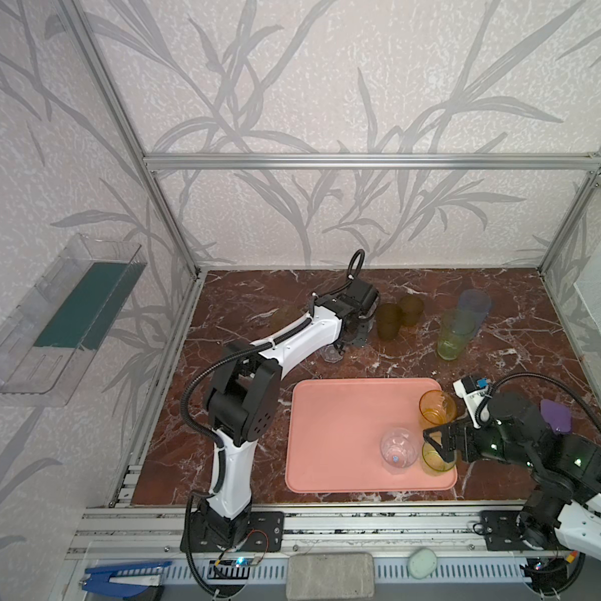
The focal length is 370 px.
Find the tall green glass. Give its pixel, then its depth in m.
(455, 329), 0.940 m
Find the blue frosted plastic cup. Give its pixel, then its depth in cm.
(474, 306), 100.7 cm
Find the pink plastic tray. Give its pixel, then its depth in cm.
(333, 445), 85.6 cm
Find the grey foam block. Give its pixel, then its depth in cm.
(310, 576), 67.9 cm
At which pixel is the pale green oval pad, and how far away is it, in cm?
(422, 563), 69.8 cm
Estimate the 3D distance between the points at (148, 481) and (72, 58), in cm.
90.6
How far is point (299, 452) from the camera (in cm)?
84.9
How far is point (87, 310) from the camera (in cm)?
65.1
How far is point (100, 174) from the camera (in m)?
0.84
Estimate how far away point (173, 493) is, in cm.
80.5
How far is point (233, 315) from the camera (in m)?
1.13
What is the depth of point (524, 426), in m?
0.55
